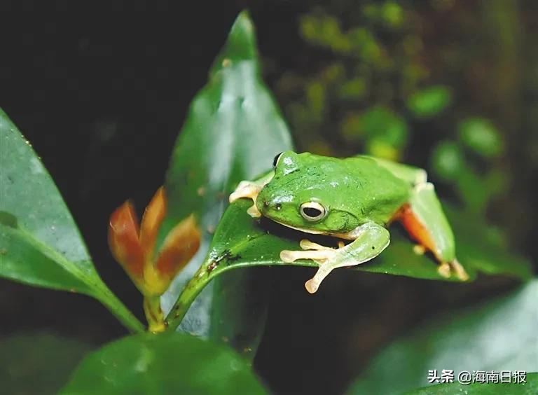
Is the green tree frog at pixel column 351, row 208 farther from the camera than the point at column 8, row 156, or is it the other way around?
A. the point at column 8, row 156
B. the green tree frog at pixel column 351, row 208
B. the green tree frog at pixel column 351, row 208
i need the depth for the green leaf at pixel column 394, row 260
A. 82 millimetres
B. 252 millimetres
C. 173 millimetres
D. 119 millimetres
C. 173 millimetres
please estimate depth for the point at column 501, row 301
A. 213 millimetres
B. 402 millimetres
A. 213 millimetres
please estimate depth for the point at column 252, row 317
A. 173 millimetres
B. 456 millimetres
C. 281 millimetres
A. 173 millimetres
